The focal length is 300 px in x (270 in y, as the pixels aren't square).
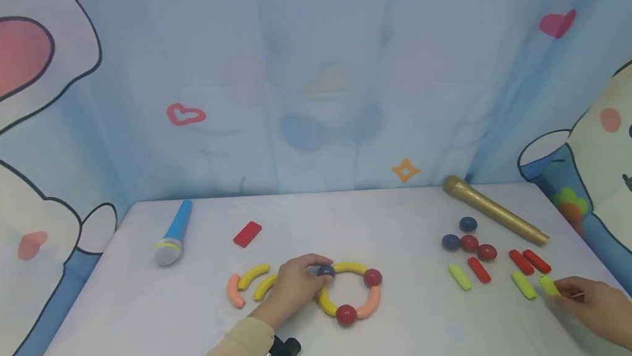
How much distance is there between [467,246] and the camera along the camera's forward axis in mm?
598

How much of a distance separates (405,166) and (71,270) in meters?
0.692

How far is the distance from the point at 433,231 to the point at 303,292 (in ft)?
1.075

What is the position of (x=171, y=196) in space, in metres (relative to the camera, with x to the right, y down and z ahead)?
(-0.357, 0.050, 0.760)

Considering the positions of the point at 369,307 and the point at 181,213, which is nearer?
the point at 369,307

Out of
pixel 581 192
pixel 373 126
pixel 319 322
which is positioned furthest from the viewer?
pixel 581 192

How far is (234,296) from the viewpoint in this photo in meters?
0.566

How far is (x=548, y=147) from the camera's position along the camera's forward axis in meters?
0.658

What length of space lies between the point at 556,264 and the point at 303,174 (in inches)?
21.39

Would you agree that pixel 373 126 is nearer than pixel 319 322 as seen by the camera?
No

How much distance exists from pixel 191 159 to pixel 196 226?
0.540ft

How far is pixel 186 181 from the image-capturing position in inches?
28.75

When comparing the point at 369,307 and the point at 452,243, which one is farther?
the point at 452,243

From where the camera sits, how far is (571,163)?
0.687 meters

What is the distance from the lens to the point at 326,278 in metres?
0.548

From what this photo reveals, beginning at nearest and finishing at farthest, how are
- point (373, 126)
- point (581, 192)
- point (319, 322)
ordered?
1. point (319, 322)
2. point (373, 126)
3. point (581, 192)

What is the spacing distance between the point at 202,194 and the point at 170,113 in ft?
0.934

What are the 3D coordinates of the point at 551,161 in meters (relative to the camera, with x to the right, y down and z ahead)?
(0.571, -0.044, 0.714)

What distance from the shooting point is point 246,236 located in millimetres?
660

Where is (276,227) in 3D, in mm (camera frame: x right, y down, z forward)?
(-89, 120, 684)

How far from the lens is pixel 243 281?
23.03 inches

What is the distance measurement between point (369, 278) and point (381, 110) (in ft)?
1.137

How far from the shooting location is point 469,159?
2.281 feet
